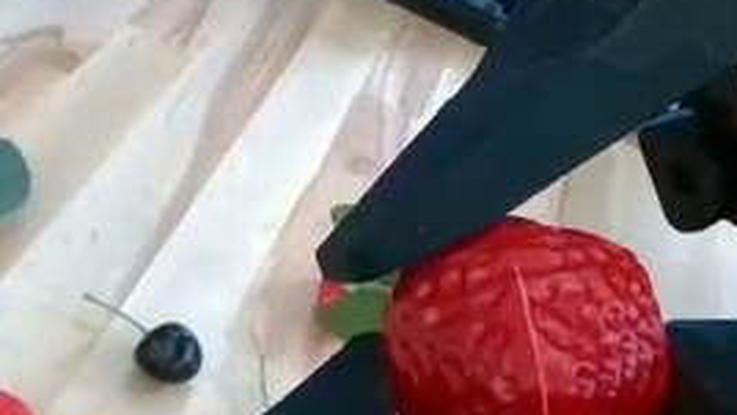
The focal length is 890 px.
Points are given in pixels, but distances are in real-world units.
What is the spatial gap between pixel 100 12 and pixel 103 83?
0.204 feet

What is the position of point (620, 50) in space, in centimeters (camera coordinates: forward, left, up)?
(10.4, -3.0, 1.9)

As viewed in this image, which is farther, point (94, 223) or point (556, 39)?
point (94, 223)

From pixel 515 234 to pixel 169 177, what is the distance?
0.368 metres

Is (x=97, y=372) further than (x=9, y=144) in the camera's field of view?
No

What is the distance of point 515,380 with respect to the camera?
0.300 feet

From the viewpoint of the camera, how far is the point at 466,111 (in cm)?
10.4

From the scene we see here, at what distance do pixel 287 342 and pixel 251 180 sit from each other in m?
0.102

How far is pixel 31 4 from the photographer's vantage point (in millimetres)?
509

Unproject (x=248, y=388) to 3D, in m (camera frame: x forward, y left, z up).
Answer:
(0.379, 0.049, -0.076)

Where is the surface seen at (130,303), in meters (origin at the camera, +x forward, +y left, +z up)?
(0.391, 0.100, -0.041)

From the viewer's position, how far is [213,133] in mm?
483

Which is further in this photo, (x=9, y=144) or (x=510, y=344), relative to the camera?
(x=9, y=144)

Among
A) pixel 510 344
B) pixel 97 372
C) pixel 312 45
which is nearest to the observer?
pixel 510 344

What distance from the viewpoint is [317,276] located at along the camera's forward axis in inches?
17.15

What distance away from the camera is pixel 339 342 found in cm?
41.3

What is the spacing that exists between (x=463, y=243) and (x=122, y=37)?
0.449m

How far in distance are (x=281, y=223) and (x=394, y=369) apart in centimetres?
35.8

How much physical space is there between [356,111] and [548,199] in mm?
127

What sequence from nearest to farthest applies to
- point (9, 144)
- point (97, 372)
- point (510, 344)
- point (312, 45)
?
1. point (510, 344)
2. point (97, 372)
3. point (9, 144)
4. point (312, 45)

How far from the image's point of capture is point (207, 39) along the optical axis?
0.541m

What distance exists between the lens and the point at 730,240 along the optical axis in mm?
577

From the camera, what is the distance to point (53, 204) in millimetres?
416
